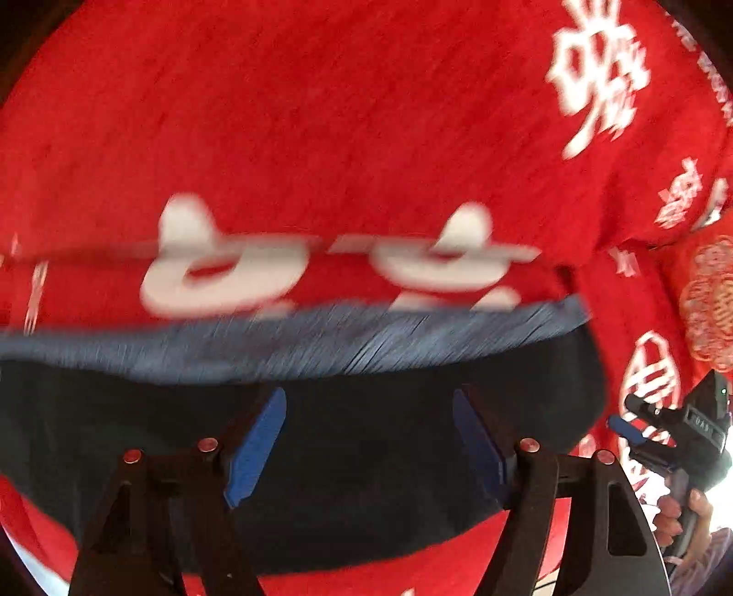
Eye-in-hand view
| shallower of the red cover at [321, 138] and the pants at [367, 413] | red cover |
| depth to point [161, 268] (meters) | 0.15 |
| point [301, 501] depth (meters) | 0.14 |
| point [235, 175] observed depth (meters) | 0.13 |
